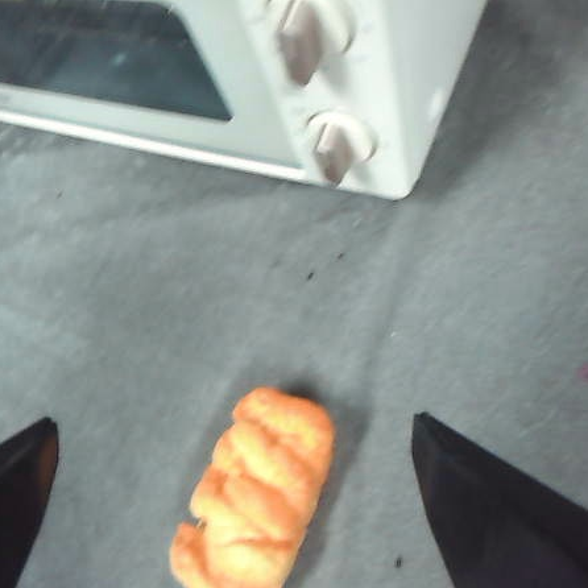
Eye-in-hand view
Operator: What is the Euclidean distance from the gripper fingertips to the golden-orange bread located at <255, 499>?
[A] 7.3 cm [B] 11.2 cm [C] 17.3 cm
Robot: C
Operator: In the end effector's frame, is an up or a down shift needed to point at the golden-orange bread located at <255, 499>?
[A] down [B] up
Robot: A
